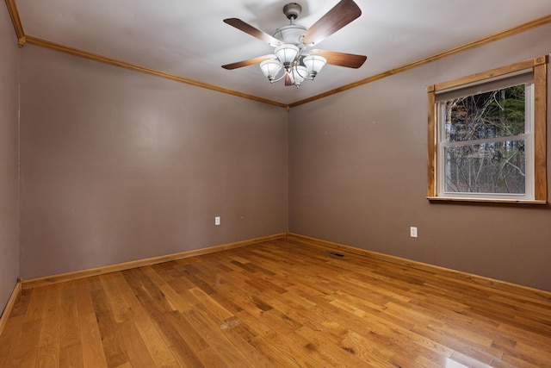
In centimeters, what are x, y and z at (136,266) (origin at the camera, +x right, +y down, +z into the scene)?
(-165, 98, 310)

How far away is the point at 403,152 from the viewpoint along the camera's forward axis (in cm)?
317

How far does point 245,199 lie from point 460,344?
10.2 ft

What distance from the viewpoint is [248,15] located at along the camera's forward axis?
7.23 feet

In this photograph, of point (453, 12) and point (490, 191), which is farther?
point (490, 191)

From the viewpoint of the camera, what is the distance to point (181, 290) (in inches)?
97.0

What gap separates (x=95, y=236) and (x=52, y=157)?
0.92 metres

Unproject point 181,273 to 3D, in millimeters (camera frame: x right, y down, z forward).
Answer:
(-1048, 995, 2908)

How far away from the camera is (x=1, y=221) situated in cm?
187

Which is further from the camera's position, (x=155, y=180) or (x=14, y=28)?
(x=155, y=180)

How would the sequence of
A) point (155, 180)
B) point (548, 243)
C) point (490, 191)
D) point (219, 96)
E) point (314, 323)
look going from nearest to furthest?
point (314, 323)
point (548, 243)
point (490, 191)
point (155, 180)
point (219, 96)

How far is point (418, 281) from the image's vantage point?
265 cm

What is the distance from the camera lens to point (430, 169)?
2.92 m

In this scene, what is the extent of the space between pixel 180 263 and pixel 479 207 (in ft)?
11.1

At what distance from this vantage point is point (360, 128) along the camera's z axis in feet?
11.8

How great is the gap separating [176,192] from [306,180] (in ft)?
6.71

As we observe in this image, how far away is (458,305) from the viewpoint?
2.14 metres

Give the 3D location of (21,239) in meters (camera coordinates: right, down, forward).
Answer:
(-2.40, 0.52, 2.47)

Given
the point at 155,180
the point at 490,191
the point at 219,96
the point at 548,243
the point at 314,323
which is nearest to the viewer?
the point at 314,323

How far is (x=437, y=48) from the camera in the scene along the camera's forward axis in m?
2.72

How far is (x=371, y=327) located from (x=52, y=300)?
2.61m

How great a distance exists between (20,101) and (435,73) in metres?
4.21

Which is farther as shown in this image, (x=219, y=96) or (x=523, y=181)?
(x=219, y=96)
